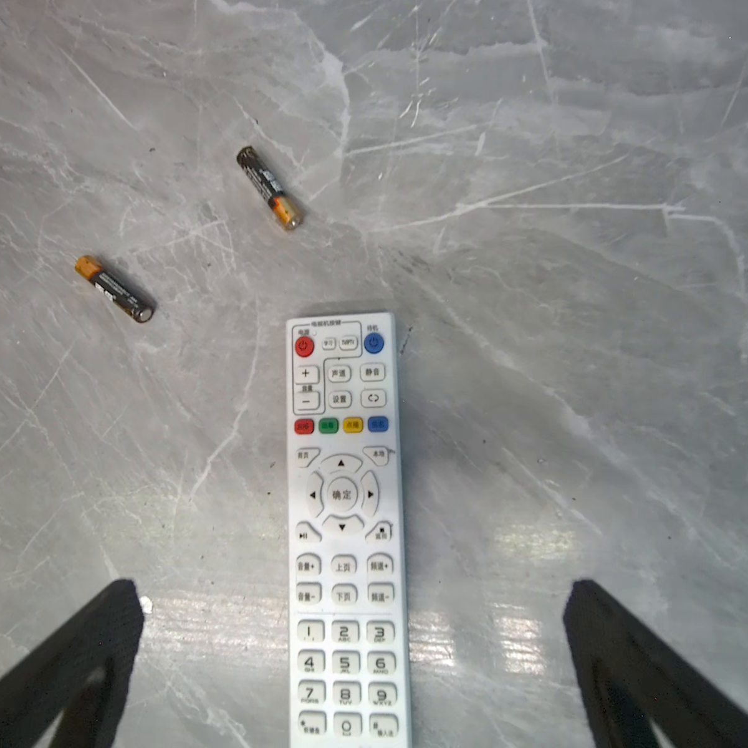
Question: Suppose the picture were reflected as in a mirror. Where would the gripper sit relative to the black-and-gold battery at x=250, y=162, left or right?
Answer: left

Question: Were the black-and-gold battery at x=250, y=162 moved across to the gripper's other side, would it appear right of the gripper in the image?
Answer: yes

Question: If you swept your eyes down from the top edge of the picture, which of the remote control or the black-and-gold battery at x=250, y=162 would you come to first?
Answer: the black-and-gold battery

